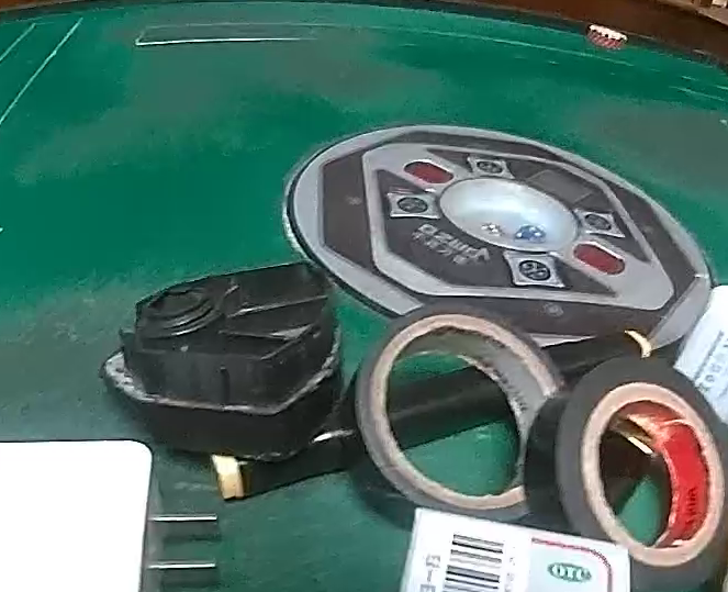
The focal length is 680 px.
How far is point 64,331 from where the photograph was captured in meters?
0.212

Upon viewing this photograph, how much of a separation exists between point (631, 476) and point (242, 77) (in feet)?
1.120

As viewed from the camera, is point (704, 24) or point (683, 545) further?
point (704, 24)

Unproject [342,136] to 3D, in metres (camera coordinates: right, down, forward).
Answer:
(-0.013, -0.083, 0.344)

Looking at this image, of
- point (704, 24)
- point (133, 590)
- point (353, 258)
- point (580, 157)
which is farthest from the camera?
point (704, 24)

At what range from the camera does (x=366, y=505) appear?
167 millimetres

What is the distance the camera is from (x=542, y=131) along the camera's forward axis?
39.0 centimetres

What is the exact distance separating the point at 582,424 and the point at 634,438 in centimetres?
3.3

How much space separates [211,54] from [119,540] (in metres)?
0.387

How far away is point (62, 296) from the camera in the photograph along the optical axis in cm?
22.6

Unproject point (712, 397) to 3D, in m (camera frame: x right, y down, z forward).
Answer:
(0.117, 0.031, 0.205)

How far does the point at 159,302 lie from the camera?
0.584 feet

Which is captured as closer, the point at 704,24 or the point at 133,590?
the point at 133,590

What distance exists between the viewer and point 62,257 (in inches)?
9.58

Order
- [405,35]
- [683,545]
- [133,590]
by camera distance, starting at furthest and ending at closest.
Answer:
1. [405,35]
2. [683,545]
3. [133,590]

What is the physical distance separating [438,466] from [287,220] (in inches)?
5.29

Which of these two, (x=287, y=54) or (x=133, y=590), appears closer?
(x=133, y=590)

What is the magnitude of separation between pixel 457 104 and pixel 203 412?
0.998 ft

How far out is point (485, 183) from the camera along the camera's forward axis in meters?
0.318

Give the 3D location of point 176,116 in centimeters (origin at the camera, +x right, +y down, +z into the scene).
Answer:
(-10.3, -10.0, 35.3)

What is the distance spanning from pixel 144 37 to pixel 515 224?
1.119ft

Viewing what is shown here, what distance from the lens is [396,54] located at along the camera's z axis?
0.476m

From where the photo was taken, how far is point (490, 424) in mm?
193
